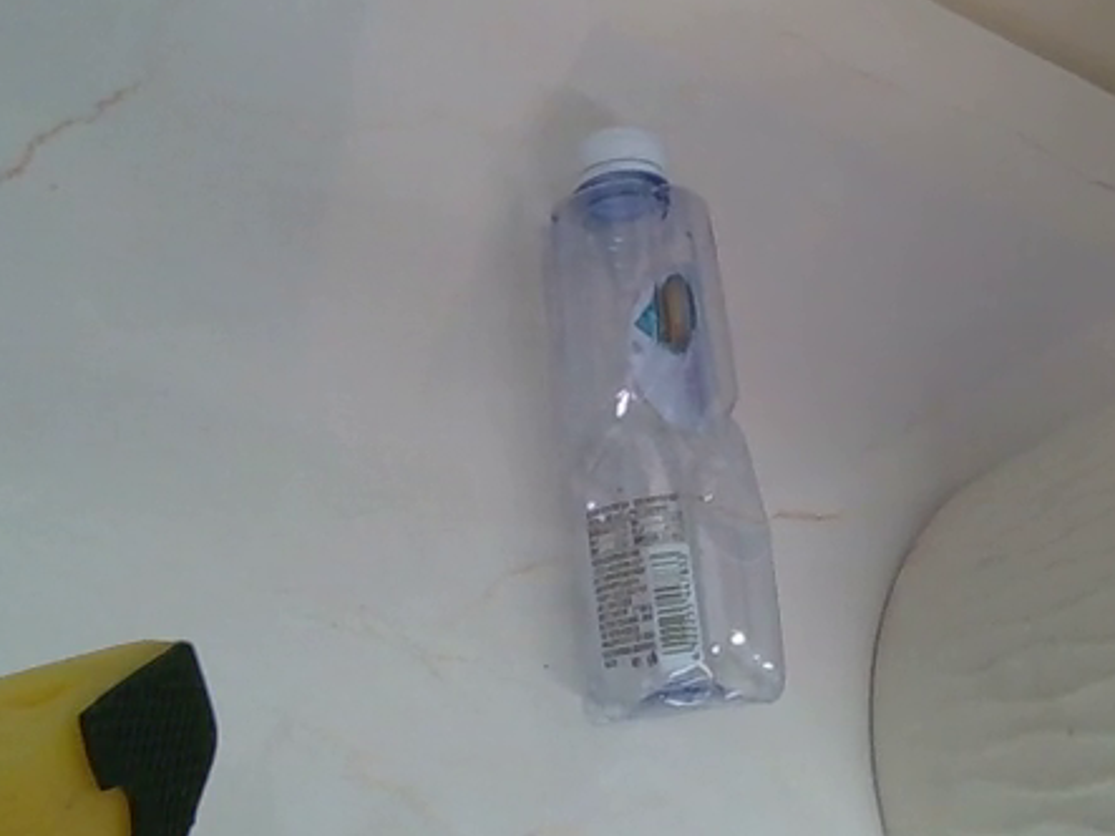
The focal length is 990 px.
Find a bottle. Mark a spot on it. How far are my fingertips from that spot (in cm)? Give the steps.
Where the fingertips would meet: pixel (697, 689), depth ≈ 9.4 cm
Bottle: pixel (665, 497), depth ≈ 26.6 cm
Forward = object depth − fingertip depth = 26.6 − 9.4 = 17.2 cm
Right of the fingertips ≈ -0.6 cm
Down from the fingertips ≈ 1.2 cm
Total distance = √(forward² + right² + down²) = √(17.2² + (-0.6)² + 1.2²) = 17.3 cm
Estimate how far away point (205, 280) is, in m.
0.29
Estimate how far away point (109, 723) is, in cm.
8.1
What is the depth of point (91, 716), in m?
0.08
